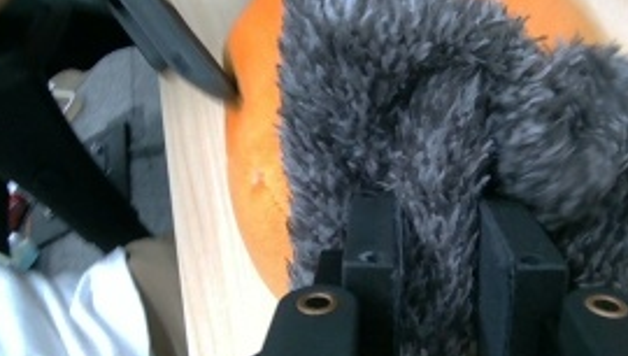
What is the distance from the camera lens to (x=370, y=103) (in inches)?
3.29

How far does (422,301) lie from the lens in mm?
83

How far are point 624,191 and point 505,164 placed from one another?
0.023 metres

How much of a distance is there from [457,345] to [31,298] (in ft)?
1.108

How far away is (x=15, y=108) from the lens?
1.296 ft

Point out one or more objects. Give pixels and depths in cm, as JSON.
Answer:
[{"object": "grey fuzz", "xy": [540, 166], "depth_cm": 8.0}]

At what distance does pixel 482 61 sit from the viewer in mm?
79

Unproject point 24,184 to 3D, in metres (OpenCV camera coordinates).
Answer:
(-0.246, 0.006, 0.470)

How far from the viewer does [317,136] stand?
0.087 metres

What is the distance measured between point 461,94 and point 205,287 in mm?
172

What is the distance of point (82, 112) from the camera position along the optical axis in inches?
66.32

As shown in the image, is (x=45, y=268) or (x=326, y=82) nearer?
(x=326, y=82)

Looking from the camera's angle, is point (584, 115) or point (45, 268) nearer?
point (584, 115)

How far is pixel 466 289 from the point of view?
0.082 metres

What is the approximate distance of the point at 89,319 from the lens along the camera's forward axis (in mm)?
332

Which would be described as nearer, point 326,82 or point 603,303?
point 603,303

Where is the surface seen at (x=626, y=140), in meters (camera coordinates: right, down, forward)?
(0.055, -0.007, 0.082)

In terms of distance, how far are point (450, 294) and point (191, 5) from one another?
330 millimetres
